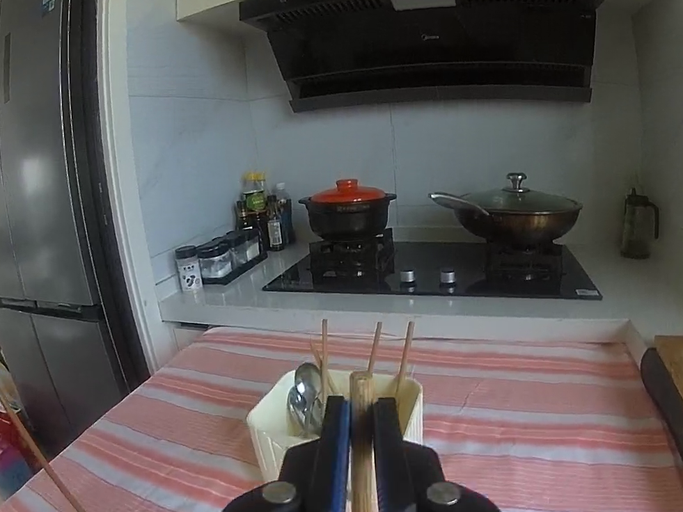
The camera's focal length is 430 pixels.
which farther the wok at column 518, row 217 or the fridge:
the fridge
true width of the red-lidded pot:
0.205 meters
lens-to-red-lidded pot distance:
1.018 meters
